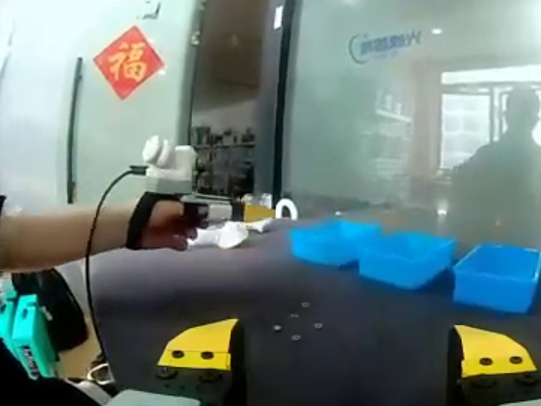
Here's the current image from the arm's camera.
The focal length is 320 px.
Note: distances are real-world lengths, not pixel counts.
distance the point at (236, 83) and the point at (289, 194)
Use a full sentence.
The vector from the point at (236, 83) to the point at (289, 194) has a length of 81.9 centimeters.
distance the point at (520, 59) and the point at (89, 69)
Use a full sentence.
The vector from the point at (520, 59) to the point at (89, 69) has a length of 196.2 centimeters.
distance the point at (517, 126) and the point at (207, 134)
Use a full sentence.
The vector from the point at (517, 126) to the point at (207, 134) has a length of 166.7 centimeters.
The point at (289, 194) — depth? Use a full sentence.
Measured from the camera, the point at (289, 194) is 112.1 centimeters away.
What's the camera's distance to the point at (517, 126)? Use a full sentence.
Measured from the camera, the point at (517, 126) is 50.5 centimeters away.
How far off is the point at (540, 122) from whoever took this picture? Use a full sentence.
From where the picture was taken, the point at (540, 122) is about 46.2 centimeters away.
